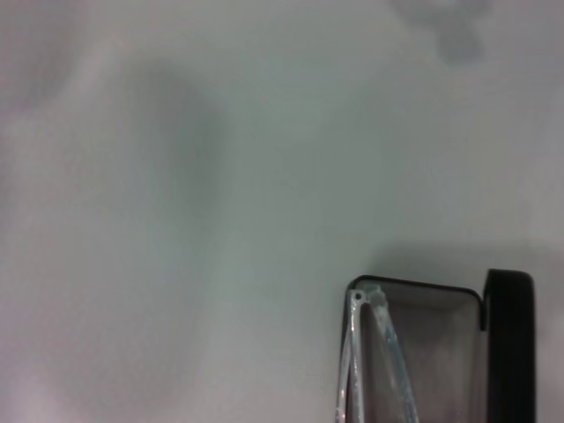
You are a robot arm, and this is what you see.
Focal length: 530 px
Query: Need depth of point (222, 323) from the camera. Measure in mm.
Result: 266 millimetres
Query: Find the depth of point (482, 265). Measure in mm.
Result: 285 millimetres
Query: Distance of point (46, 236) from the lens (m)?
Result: 0.262 metres
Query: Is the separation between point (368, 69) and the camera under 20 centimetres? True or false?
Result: false
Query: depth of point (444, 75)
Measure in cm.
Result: 30.9 centimetres
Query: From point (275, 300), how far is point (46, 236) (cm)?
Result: 11.6 centimetres
